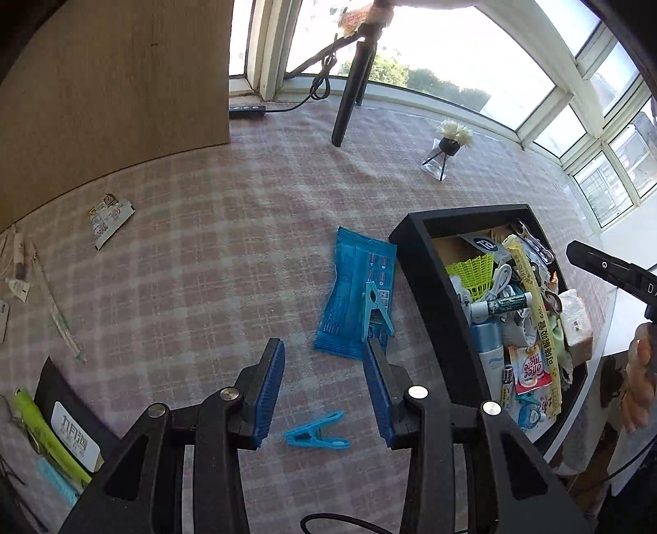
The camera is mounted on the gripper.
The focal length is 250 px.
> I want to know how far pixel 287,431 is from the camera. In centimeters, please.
18.0
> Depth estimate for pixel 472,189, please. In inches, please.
14.5
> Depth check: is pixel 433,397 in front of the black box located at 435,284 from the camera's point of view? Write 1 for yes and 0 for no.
1
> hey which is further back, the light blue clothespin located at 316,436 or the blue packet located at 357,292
blue packet
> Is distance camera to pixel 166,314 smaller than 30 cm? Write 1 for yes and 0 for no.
1
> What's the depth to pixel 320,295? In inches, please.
9.1
